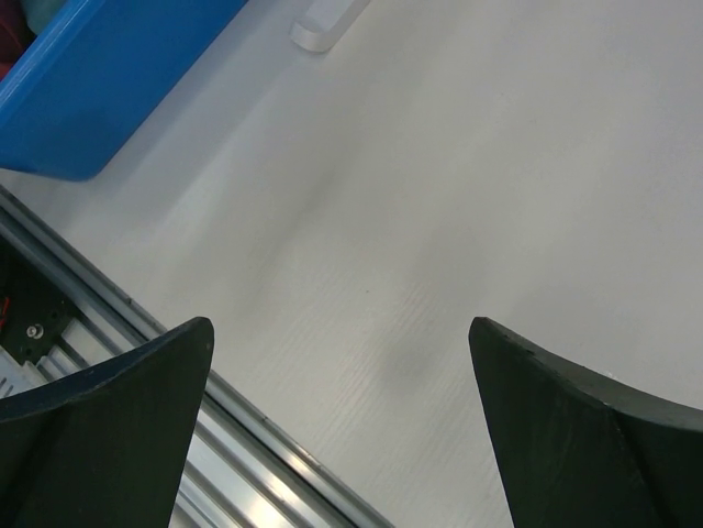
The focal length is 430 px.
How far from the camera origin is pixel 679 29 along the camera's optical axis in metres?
0.313

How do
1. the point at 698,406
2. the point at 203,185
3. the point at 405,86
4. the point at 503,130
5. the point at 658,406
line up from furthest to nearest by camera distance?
the point at 203,185, the point at 405,86, the point at 503,130, the point at 698,406, the point at 658,406

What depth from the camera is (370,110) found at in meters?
0.357

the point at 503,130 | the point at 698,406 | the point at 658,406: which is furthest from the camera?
the point at 503,130

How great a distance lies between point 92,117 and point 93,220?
9.9 centimetres

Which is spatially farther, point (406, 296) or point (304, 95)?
point (304, 95)

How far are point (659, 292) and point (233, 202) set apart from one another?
0.331m

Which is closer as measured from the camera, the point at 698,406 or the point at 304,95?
the point at 698,406

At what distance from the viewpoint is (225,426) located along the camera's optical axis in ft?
1.129

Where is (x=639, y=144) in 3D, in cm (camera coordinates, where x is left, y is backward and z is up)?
(-20.8, -30.7, 8.9)

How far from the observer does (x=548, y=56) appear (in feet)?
1.084

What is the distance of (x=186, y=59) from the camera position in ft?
1.278

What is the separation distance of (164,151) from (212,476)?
0.286 m

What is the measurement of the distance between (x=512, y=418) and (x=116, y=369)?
9.8 centimetres

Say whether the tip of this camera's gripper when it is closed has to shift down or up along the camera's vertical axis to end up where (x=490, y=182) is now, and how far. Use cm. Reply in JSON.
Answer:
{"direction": "up", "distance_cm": 8.5}

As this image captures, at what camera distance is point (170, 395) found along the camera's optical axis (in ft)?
0.368

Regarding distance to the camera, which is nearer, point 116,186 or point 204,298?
point 204,298

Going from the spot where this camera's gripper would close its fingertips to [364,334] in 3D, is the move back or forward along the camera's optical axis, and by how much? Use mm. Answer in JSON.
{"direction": "forward", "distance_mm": 181}

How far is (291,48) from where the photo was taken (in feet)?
1.254

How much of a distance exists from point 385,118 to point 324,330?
0.179 metres

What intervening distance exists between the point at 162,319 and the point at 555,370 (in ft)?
1.133

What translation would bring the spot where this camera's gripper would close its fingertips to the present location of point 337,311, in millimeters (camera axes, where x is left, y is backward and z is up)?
(7, -188, -14)

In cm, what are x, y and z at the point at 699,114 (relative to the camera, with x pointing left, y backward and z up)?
(-24.6, -30.1, 10.8)

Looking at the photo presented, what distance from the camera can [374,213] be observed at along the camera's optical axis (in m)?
0.343

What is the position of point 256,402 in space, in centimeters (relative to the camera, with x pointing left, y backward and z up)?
(7.6, -34.2, -10.7)

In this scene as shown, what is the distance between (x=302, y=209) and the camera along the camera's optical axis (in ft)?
1.171

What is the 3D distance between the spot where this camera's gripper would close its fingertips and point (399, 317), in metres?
0.183
